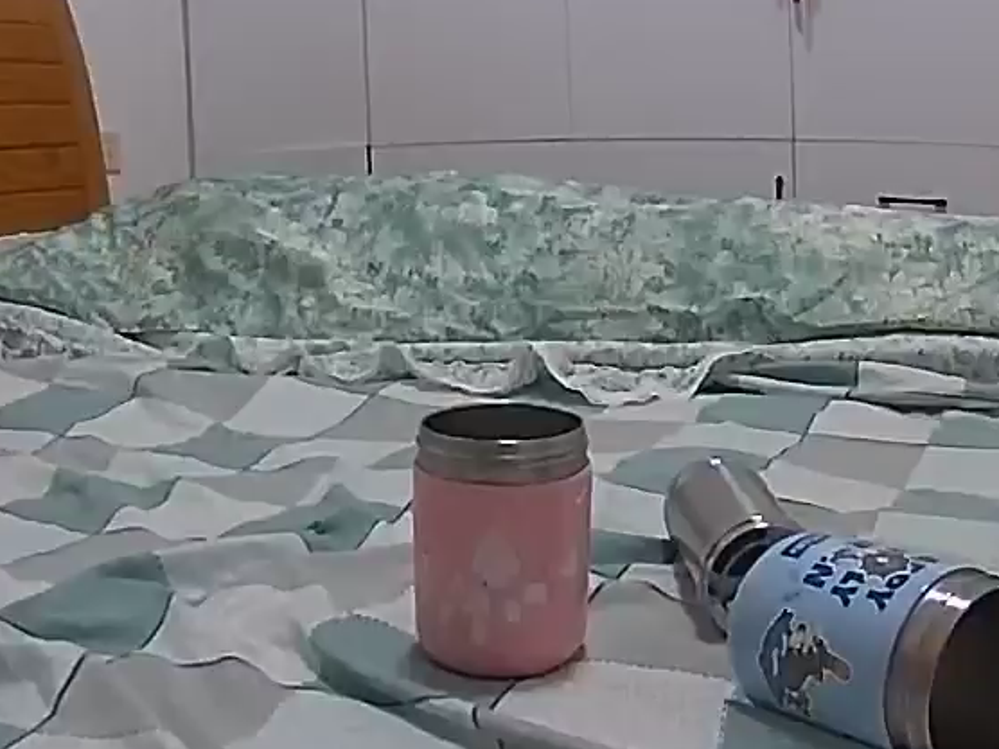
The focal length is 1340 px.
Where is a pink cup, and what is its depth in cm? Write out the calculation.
Location: (502, 469)
Opposite edges: (414, 540), (590, 540)
Apparent size = 590 - 414 = 176 px
True size ~ 7.9 cm
Depth = focal length * true size / apparent size = 1340 * 7.9 / 176 = 60.1 cm
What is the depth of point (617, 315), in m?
1.298
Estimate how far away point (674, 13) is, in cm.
228.7
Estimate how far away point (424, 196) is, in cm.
157.1
